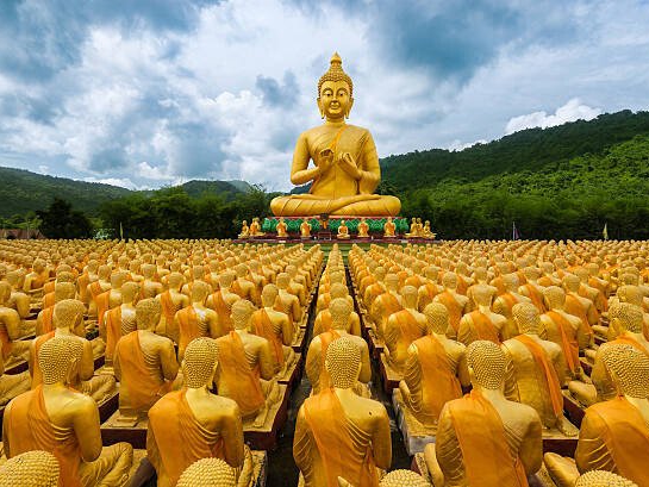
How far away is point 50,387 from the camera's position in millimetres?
2439

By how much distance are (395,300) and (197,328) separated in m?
2.49

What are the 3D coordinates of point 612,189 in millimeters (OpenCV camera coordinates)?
(28615, -5326, 42475)

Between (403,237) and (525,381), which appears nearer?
(525,381)

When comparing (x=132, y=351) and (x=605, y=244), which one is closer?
(x=132, y=351)

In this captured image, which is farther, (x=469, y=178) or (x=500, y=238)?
(x=469, y=178)

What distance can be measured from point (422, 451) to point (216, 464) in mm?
2532

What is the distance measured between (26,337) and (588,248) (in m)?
16.8

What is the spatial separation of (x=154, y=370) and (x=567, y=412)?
3861 millimetres

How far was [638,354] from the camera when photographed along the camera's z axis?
2248mm

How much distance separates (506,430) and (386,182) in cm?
5647

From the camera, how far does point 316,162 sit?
70.8 feet

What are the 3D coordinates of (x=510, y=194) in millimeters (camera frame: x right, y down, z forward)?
(19656, -5171, 45244)

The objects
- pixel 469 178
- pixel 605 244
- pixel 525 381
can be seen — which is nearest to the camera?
pixel 525 381

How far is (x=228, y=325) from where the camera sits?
5588 mm

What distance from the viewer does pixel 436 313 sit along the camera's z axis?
11.4 ft

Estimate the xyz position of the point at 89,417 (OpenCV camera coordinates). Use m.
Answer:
(-1.33, 0.98, 2.41)

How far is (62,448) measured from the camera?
2363 millimetres

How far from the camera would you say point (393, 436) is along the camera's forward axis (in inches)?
154

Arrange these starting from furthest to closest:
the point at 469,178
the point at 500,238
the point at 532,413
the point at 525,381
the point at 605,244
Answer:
1. the point at 469,178
2. the point at 500,238
3. the point at 605,244
4. the point at 525,381
5. the point at 532,413

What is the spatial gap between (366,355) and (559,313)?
236cm

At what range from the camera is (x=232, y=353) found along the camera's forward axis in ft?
11.7

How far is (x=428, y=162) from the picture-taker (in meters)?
73.8
